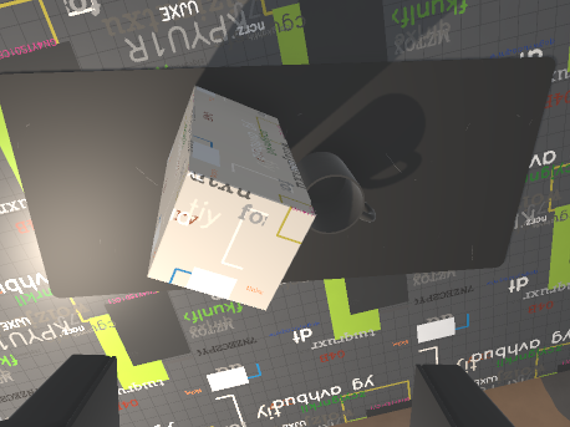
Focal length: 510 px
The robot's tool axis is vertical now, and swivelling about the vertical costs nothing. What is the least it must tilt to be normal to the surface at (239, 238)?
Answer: 0°
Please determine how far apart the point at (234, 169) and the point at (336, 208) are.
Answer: 24.9 cm
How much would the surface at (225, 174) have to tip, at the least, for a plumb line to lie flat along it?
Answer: 0°
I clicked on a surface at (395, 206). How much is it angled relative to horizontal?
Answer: 0°
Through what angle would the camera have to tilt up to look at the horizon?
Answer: 61°
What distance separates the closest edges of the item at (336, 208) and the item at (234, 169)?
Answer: 4.1 cm
